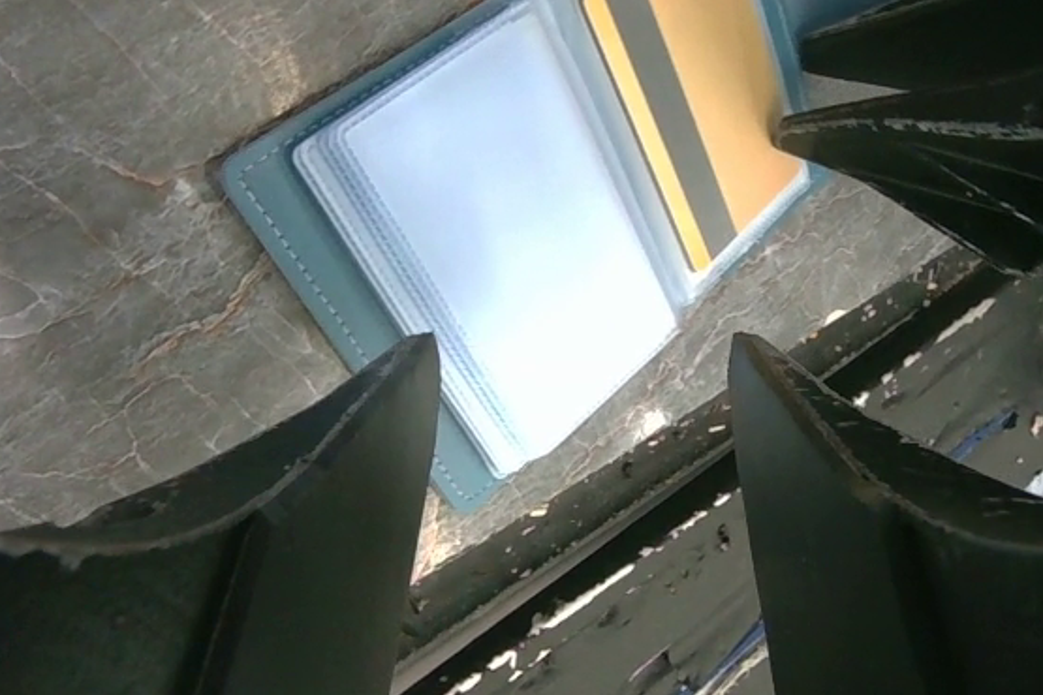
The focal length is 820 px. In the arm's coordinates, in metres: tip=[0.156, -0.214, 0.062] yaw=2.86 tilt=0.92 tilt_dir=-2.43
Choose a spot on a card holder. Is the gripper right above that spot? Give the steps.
Card holder: pixel (512, 200)
Spot straight below the gripper: (467, 311)
Offset right in the picture ≈ 0.010 m
Offset up in the picture ≈ 0.026 m
Picture right, in the arm's axes = (cos(yaw), sin(yaw)) = (cos(2.86), sin(2.86)) = (-0.961, 0.278)
Picture up, in the arm's axes = (-sin(yaw), cos(yaw)) = (-0.278, -0.961)
Move = offset right * picture right + offset up * picture up = 0.010 * (-0.961, 0.278) + 0.026 * (-0.278, -0.961) = (-0.017, -0.022) m
Target = tip + move = (0.156, -0.214) + (-0.017, -0.022) = (0.139, -0.236) m
Length of the move = sqrt((-0.017)^2 + (-0.022)^2) = 0.028 m
Lined up (within 0.02 m)? 0.028 >= 0.02, so no
